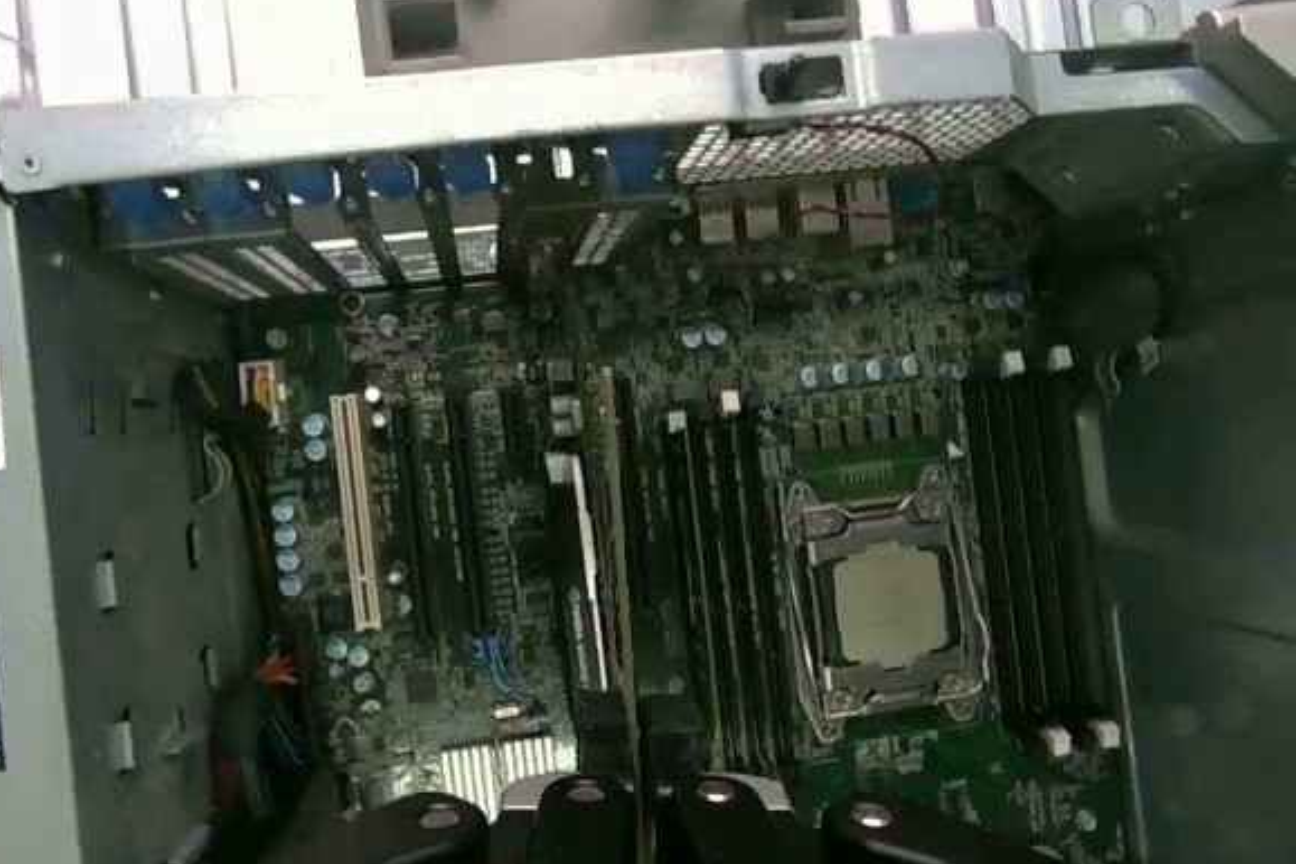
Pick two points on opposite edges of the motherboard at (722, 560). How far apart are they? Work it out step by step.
Physical size ~ 31.8 cm
Opposite edges: (285, 616), (1082, 515)
Size in pixels = sqrt((1082 - 285)**2 + (616 - 515)**2) = 803 px
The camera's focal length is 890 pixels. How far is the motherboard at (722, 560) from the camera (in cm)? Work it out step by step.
Depth = focal length * physical size / size in pixels = 890 * 31.8 / 803 = 35.2 cm
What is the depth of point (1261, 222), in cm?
26.4
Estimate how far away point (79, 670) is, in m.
0.194
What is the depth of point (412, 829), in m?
0.106
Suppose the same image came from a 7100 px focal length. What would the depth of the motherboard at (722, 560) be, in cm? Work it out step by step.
Depth = focal length * physical size / size in pixels = 7100 * 31.8 / 803 = 281.2 cm
